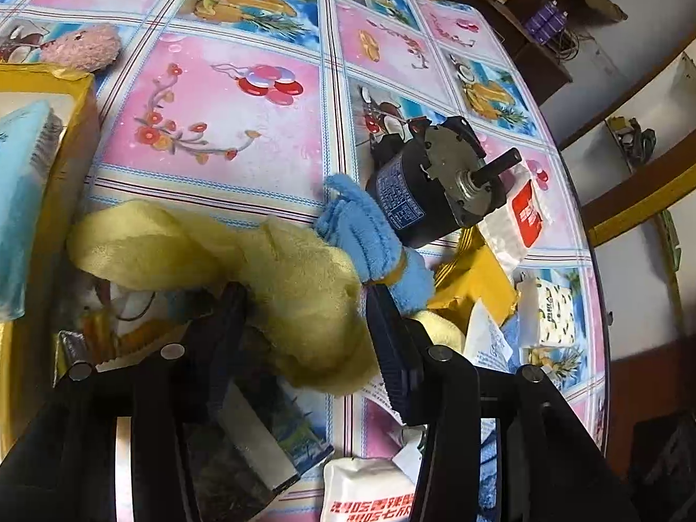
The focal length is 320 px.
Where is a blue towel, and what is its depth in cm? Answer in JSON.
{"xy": [352, 223], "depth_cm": 15.4}
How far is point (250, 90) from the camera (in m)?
0.201
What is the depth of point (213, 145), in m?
0.173
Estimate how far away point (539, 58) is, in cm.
103.1
